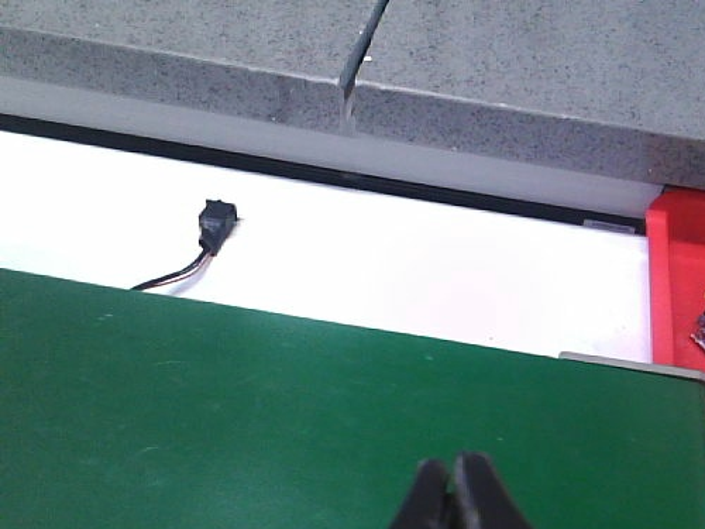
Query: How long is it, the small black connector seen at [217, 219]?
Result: 3.5cm
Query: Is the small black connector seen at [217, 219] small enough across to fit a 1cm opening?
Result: no
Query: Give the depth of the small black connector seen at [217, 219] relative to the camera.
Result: 47.5cm
